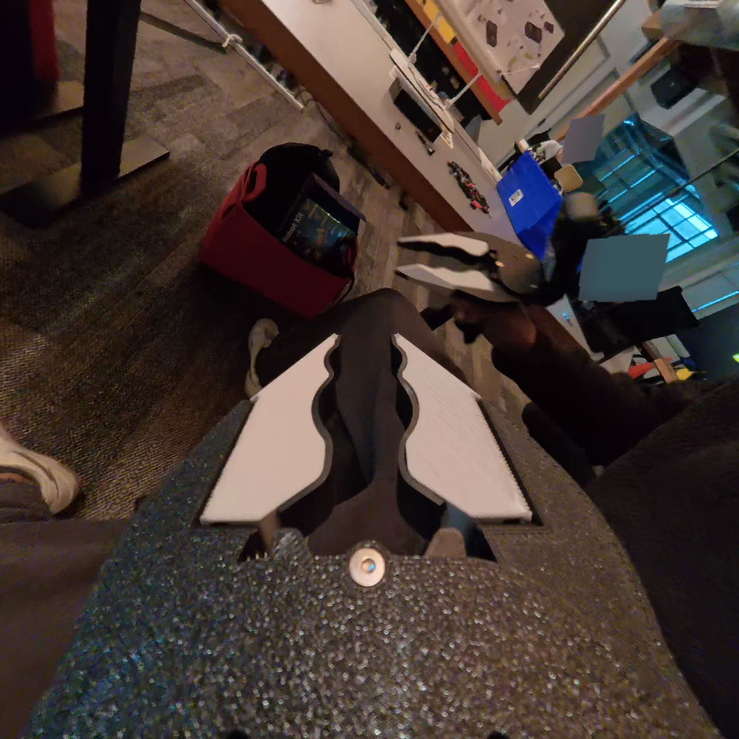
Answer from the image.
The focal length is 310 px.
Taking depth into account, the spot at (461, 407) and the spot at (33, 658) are 24.4 cm apart.
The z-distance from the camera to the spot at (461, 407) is 9.2 cm.
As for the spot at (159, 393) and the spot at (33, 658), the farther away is the spot at (159, 393).
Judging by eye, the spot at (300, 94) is 206.2 cm from the camera.
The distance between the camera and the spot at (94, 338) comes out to 72.1 cm.
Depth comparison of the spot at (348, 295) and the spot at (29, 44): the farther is the spot at (348, 295).
